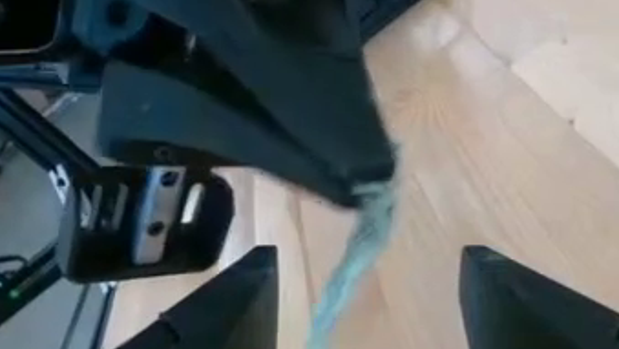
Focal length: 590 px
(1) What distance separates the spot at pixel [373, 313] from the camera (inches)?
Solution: about 13.2 in
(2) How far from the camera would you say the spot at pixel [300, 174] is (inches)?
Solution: about 4.7 in
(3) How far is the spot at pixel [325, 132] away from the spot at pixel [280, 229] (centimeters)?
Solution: about 35.1 cm
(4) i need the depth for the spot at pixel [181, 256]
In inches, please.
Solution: about 8.5 in
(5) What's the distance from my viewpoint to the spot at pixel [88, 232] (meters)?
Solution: about 0.189 m
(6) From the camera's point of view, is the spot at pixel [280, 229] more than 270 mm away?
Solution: yes
